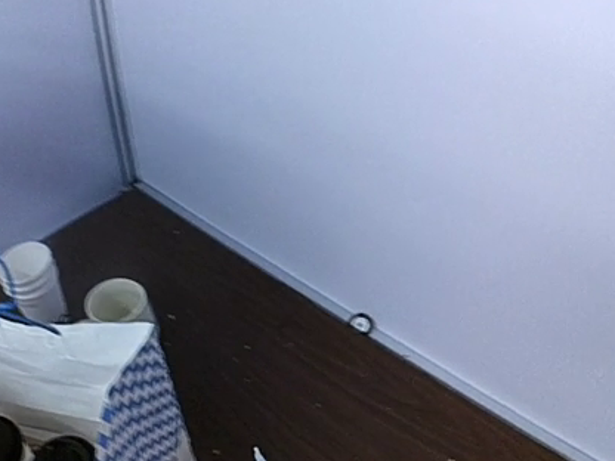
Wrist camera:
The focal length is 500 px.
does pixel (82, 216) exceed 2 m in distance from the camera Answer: No
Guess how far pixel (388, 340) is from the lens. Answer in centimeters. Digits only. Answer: 77
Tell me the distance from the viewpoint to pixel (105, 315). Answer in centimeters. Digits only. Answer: 72
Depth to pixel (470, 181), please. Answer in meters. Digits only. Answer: 0.56
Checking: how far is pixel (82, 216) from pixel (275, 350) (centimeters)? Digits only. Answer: 53
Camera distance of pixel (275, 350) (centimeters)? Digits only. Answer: 74
